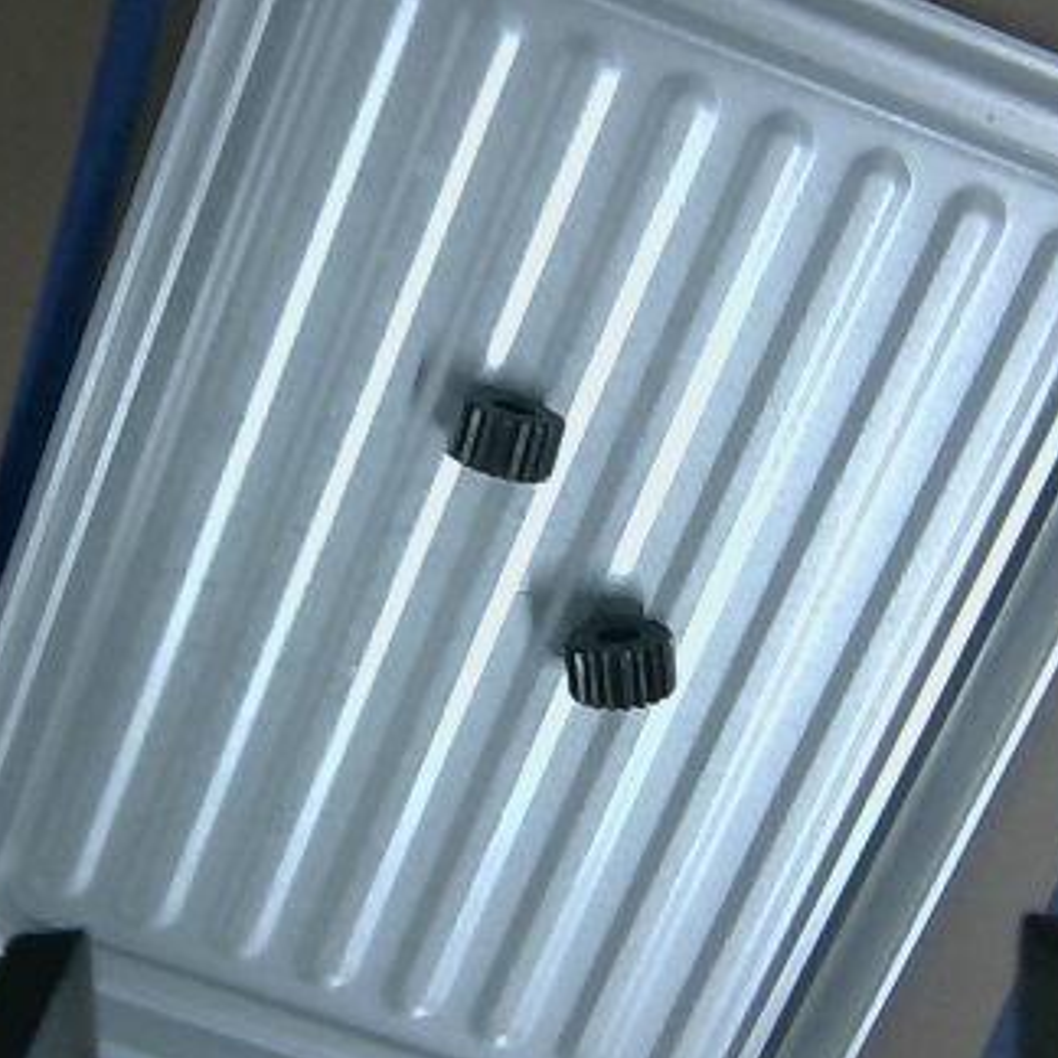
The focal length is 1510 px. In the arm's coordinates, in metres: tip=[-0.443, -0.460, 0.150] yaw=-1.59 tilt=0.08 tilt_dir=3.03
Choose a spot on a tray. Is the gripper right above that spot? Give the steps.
Tray: pixel (821, 220)
Going straight down, the gripper lands at: (501, 577)
Offset right in the image ≈ 0.063 m
Offset up in the image ≈ 0.071 m
Image right, in the arm's axes = (cos(yaw), sin(yaw)) = (cos(-1.59), sin(-1.59)) = (-0.019, -1.000)
Image up, in the arm's axes = (-sin(yaw), cos(yaw)) = (1.000, -0.019)
Move = offset right × image right + offset up × image up = 0.063 × (-0.019, -1.000) + 0.071 × (1.000, -0.019) = (0.070, -0.064) m
Goal = tip + move = (-0.443, -0.460) + (0.070, -0.064) = (-0.373, -0.524) m
Distance to move = √(0.070² + (-0.064)²) = 0.095 m
Lined up (within 0.02 m)? 0.095 ≥ 0.02, so no
